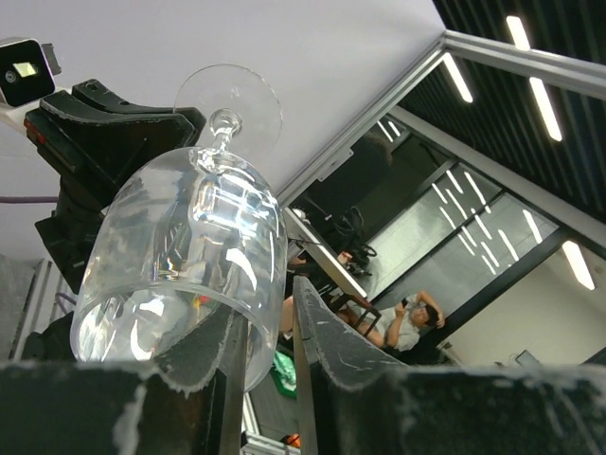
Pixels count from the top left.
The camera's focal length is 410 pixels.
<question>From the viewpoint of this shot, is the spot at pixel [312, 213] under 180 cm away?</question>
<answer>Yes</answer>
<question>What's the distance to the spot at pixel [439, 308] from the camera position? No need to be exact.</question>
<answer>427 cm</answer>
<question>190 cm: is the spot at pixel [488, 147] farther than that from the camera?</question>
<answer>Yes</answer>
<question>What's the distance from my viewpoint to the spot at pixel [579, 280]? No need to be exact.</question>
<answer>376 cm</answer>
